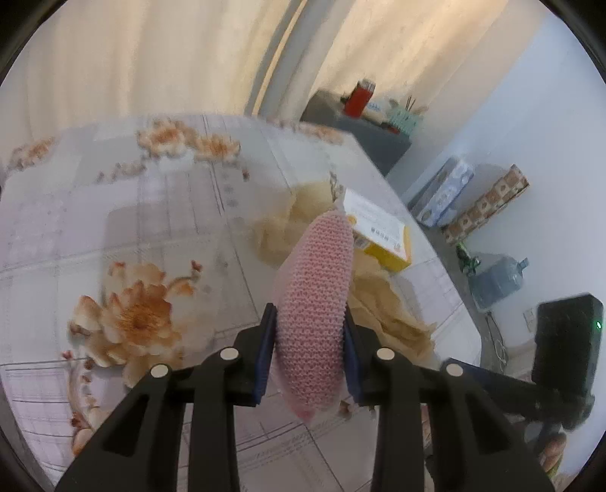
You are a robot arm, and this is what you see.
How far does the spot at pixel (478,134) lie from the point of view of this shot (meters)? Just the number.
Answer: 0.948
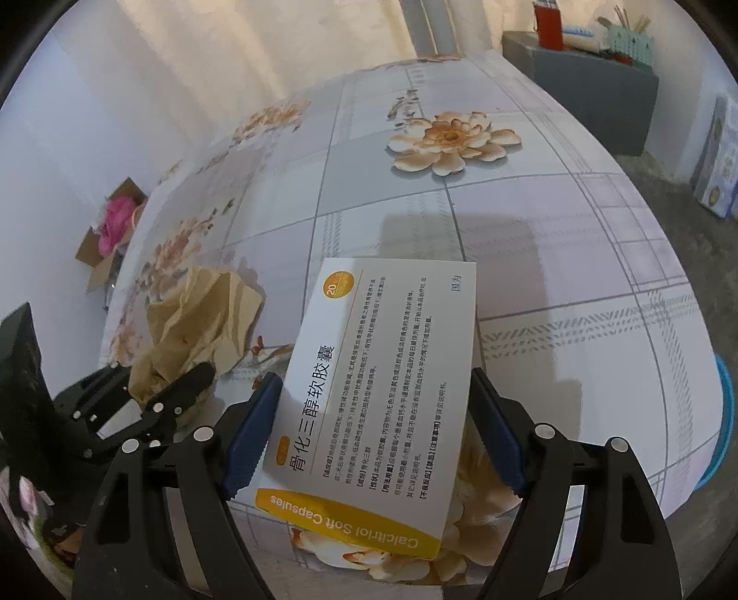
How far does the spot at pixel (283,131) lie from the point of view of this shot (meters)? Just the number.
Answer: 0.298
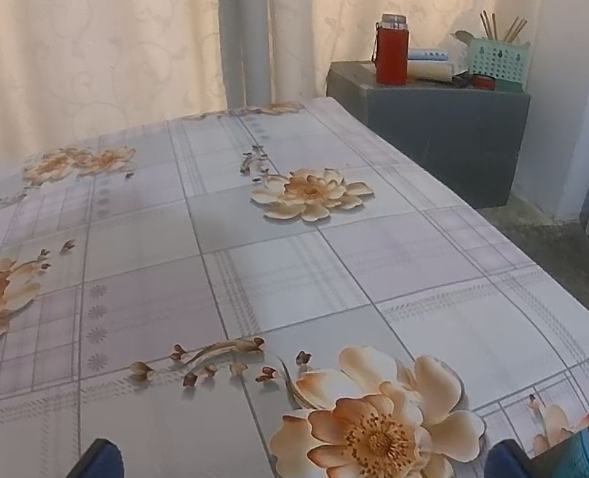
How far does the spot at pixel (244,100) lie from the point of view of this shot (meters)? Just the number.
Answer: 1.154
